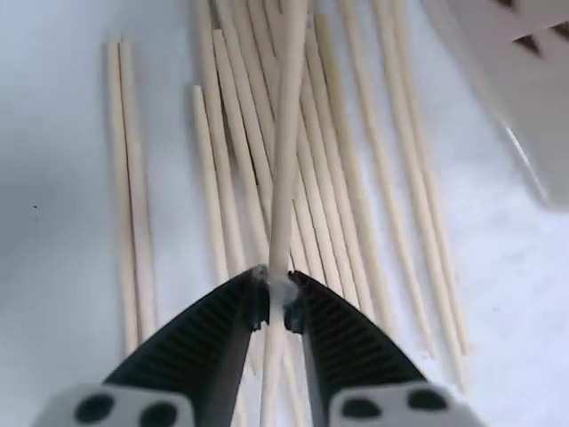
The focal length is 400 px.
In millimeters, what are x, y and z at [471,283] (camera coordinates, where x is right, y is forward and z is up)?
(78, 177, -31)

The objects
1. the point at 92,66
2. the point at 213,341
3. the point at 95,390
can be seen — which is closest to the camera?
the point at 95,390

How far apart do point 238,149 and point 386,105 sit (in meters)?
0.06

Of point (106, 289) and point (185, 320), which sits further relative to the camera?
point (106, 289)

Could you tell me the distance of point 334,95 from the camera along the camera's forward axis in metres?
0.16

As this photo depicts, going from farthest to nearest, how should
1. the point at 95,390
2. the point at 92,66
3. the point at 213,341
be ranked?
the point at 92,66, the point at 213,341, the point at 95,390

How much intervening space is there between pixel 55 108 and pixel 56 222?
0.04 metres

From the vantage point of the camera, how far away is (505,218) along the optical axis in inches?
6.83

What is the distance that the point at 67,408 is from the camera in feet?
0.23

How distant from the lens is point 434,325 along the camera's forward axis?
6.89 inches

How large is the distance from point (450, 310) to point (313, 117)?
101 mm

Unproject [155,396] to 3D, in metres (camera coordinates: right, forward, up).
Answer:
(-0.026, 0.074, -0.034)

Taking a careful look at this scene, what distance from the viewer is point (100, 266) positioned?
165mm

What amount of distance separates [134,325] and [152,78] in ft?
0.33

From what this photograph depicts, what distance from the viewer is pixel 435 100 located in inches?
6.28

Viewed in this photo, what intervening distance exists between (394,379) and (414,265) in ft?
0.30

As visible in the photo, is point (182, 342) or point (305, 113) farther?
point (305, 113)

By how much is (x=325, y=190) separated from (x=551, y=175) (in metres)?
0.09

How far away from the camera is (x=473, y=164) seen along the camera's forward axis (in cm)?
16.7

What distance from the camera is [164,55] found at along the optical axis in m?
0.15

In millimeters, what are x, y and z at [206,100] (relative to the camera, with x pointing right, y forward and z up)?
(-34, 156, 44)

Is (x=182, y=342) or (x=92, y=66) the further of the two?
(x=92, y=66)

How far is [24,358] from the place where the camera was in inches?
6.61
